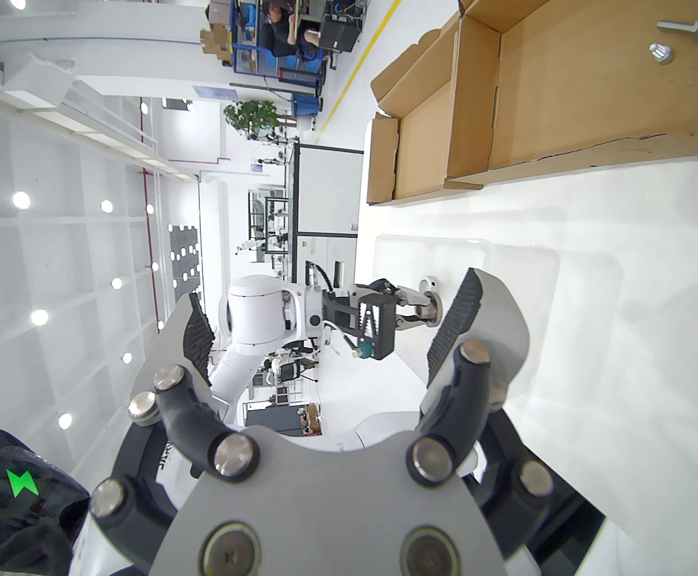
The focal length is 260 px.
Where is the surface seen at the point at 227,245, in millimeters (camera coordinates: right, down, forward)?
(-2456, -775, 6001)

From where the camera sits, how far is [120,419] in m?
4.776

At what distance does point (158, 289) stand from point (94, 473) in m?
3.501

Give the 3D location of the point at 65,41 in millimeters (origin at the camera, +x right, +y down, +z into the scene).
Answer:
(-3534, -3174, 3018)

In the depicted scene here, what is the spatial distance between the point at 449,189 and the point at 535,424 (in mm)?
324

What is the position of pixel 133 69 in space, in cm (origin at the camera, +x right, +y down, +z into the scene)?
(-273.5, -289.4, 336.3)

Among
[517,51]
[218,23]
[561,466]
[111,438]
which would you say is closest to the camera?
[561,466]

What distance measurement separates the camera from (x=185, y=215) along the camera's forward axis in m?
5.845

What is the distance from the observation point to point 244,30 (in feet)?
11.099

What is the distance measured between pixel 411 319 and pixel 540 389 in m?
0.176

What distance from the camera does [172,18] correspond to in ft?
10.816

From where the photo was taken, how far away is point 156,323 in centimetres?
593.5

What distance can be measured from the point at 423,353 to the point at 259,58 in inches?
187.32

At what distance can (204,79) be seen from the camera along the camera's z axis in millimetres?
3660

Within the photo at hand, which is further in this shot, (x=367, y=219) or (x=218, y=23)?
(x=218, y=23)

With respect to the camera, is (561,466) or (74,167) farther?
(74,167)

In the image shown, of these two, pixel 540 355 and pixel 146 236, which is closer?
pixel 540 355

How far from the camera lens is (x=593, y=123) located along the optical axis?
0.744 feet

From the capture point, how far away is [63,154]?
3.576 metres

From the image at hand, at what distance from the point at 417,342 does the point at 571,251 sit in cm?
34.8

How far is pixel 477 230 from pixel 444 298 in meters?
0.137

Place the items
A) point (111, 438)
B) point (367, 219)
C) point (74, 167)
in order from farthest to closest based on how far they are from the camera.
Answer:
1. point (111, 438)
2. point (74, 167)
3. point (367, 219)

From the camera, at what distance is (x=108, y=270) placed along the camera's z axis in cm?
457.2
